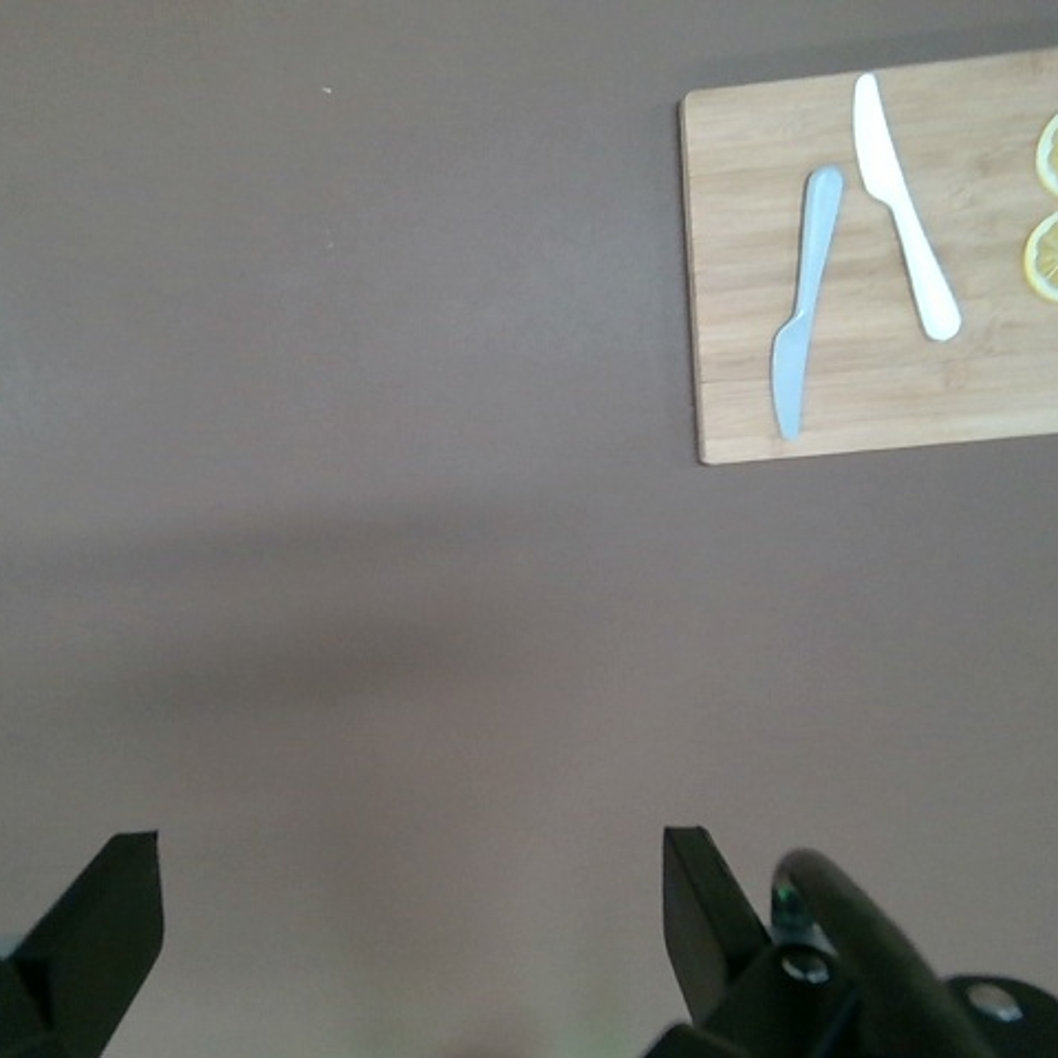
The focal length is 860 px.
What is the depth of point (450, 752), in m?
0.63
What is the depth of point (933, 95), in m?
0.53
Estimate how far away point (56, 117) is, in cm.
56.6
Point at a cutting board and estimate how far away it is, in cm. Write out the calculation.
Pixel: (926, 373)
Edges: (916, 67), (951, 442)
Span in the image = √((951 − 916)² + (442 − 67)²) = 377 px
Real span ≈ 23.9 cm
Distance from the camera = focal length × real span ÷ span in the image = 860 × 23.9 ÷ 377 = 54.5 cm
